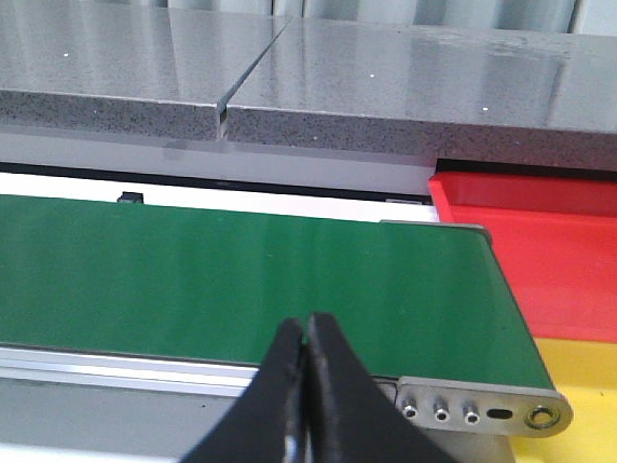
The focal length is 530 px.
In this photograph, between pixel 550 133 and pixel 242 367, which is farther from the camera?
pixel 550 133

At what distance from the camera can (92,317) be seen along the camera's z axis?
0.913 feet

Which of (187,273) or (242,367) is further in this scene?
(187,273)

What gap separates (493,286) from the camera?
32.4 centimetres

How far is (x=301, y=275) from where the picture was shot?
0.321m

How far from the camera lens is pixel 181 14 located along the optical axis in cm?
98.9

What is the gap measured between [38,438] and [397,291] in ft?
0.706

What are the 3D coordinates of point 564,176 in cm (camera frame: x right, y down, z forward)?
(26.2, -5.7, 54.9)

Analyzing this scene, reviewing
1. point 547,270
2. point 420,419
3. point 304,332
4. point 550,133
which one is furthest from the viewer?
point 550,133

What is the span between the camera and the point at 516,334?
0.943ft

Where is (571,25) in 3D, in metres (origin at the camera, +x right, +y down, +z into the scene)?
(0.507, -0.398, 1.029)

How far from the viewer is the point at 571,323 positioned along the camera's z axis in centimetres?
40.5

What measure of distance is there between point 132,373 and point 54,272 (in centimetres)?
9.3

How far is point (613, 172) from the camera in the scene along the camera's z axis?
0.544 meters

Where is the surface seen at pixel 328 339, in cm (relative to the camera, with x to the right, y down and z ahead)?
(0.4, 2.0, 10.0)

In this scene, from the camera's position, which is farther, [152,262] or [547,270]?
[547,270]

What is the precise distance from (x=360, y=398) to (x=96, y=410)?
0.279 meters

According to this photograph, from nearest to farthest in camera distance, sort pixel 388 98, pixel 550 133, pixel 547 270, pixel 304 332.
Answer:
pixel 304 332 → pixel 547 270 → pixel 550 133 → pixel 388 98

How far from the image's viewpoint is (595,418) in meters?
0.330

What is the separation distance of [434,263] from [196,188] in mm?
321

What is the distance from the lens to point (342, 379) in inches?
3.39

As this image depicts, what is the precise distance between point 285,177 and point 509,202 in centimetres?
23.5

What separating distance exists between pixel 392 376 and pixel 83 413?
18.2 centimetres
